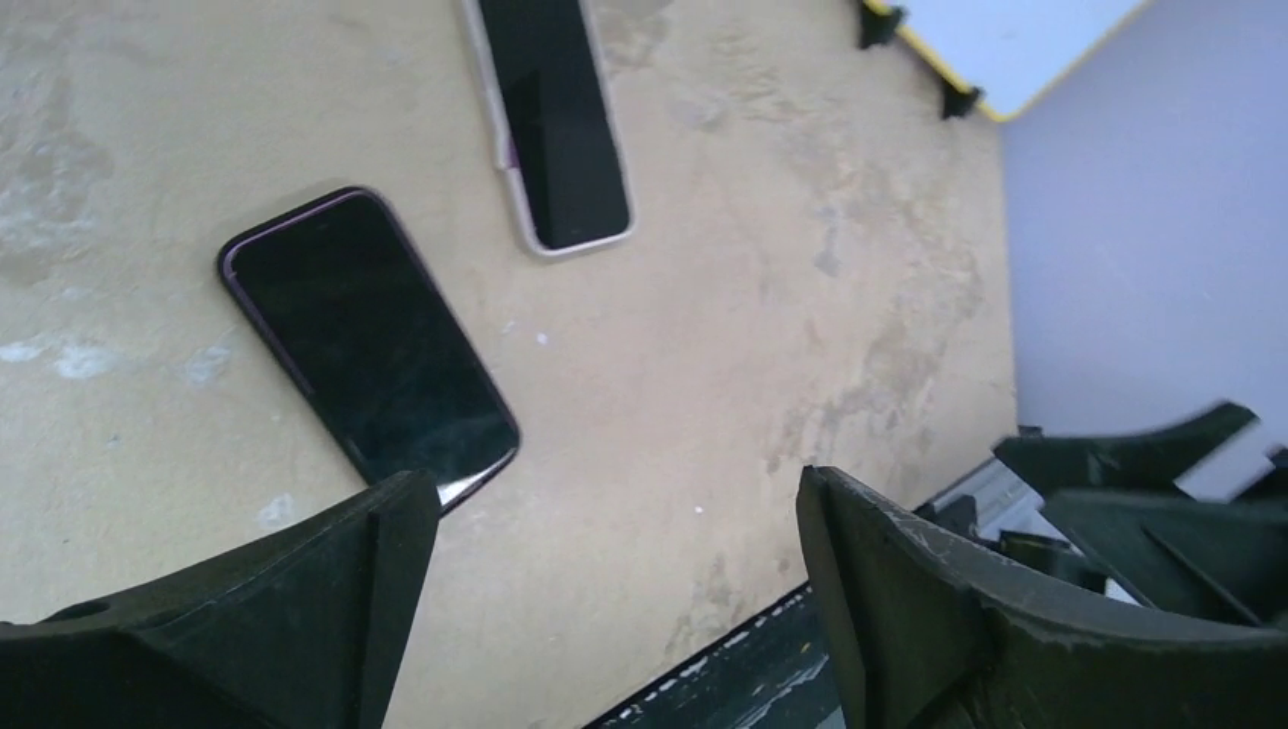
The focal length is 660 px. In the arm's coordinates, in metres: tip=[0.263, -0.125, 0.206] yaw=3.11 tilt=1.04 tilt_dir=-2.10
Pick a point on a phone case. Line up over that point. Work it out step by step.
Phone case: pixel (503, 148)
Where the gripper would land: (372, 432)
Offset right in the image ≈ 0.060 m
Offset up in the image ≈ 0.141 m
Image right, in the arm's axes = (cos(yaw), sin(yaw)) = (cos(3.11), sin(3.11)) = (-1.000, 0.032)
Image up, in the arm's axes = (-sin(yaw), cos(yaw)) = (-0.032, -1.000)
Move = offset right × image right + offset up × image up = 0.060 × (-1.000, 0.032) + 0.141 × (-0.032, -1.000) = (-0.065, -0.139) m
Goal = tip + move = (0.263, -0.125) + (-0.065, -0.139) = (0.198, -0.264) m
Distance to move = √((-0.065)² + (-0.139)²) = 0.153 m
Lined up already (within 0.02 m)? 0.153 ≥ 0.02, so no
